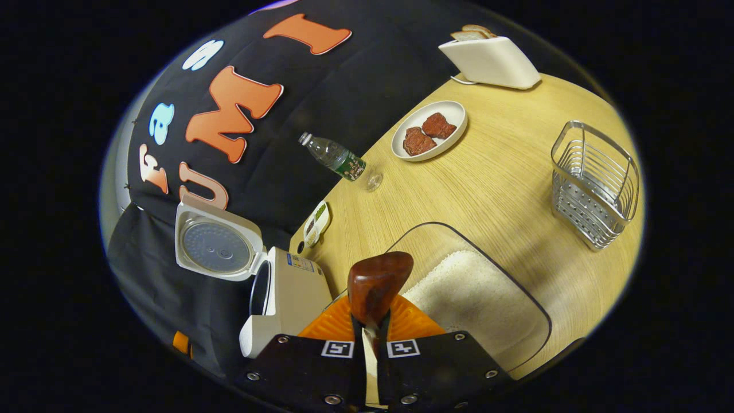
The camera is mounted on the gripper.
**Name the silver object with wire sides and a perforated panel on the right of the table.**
It is a metal wire basket.

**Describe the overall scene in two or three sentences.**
A gripper reaches over a light wooden table set against a black cloth backdrop decorated with large letters. Various kitchen items are spread around the table, including a plate of food, a plastic bottle, a metal basket and white appliances. The view is a round fisheye image with black corners.

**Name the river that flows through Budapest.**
The Danube flows through Budapest.

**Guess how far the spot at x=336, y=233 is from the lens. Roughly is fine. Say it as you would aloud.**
fifty centimetres

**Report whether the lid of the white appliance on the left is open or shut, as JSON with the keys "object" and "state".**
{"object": "lid of the white appliance", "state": "open"}

